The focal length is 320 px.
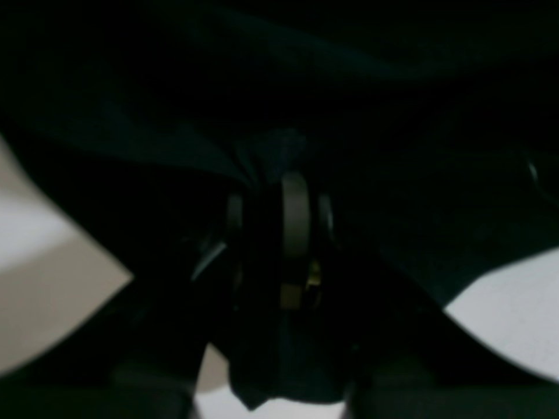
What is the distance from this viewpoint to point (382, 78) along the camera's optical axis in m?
0.121

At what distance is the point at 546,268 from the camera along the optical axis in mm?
155

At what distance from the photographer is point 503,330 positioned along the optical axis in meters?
0.162

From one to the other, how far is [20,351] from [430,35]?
0.237 m

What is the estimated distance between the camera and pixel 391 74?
121mm

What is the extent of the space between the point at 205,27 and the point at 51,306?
5.72 inches

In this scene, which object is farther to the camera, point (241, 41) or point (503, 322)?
point (503, 322)

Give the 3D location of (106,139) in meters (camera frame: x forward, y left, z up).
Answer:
(0.118, 0.065, 0.026)

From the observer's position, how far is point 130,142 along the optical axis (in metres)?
0.119

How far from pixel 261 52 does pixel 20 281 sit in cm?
15.2

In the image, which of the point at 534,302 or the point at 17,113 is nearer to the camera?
the point at 17,113

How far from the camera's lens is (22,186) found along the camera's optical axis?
0.443 ft

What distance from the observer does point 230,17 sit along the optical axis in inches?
4.41

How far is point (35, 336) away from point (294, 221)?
0.501 ft

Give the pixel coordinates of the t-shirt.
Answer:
[128,88]

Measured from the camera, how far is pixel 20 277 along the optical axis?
0.147 metres

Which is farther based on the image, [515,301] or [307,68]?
[515,301]

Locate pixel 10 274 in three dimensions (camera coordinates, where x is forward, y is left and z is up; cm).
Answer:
(14.7, 12.8, -3.1)
